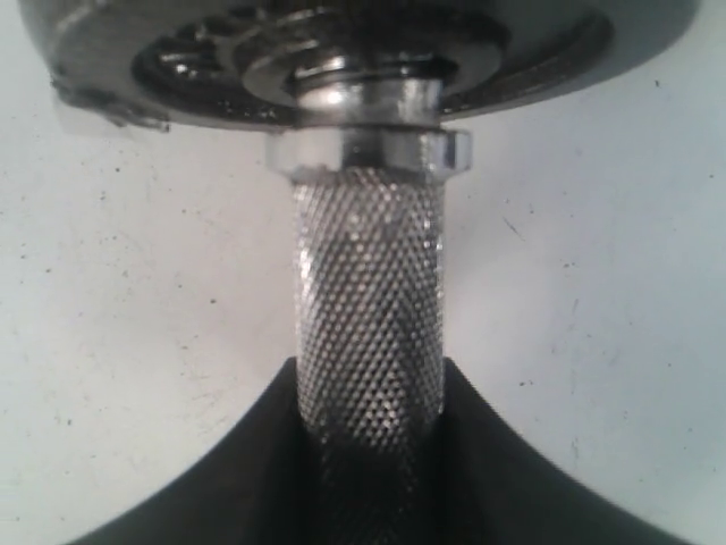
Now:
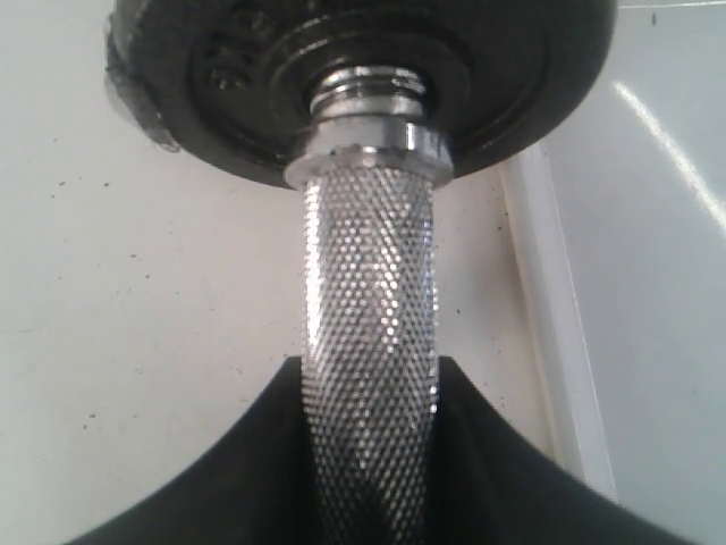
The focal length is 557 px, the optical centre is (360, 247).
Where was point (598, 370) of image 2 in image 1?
out of view
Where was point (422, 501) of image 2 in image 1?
moved
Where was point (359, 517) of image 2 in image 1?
moved
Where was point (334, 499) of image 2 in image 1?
moved
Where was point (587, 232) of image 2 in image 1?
out of view
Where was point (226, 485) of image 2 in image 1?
on the gripper
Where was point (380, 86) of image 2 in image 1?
moved
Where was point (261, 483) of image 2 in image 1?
on the gripper
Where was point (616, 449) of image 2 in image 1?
out of view
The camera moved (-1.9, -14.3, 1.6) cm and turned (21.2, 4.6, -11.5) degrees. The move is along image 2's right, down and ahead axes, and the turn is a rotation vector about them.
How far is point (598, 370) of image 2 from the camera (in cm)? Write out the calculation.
Match in image 1: out of view, so can't triangulate
Estimated depth ≈ 18.0 cm
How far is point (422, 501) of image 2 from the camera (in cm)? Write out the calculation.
Match in image 1: it moved, so can't triangulate
Estimated depth ≈ 8.7 cm
